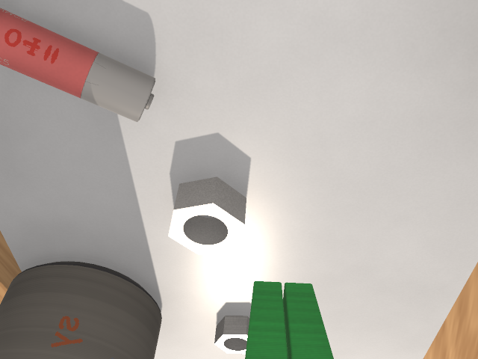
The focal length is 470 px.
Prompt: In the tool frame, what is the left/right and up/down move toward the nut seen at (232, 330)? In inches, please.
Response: Left: 0.6 inches, then down: 3.5 inches.

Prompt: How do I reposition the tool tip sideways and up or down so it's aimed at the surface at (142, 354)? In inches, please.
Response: Left: 2.1 inches, then down: 3.2 inches.

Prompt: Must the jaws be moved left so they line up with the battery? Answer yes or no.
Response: Yes.

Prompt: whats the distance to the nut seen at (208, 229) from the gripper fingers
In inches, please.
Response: 3.0 inches.

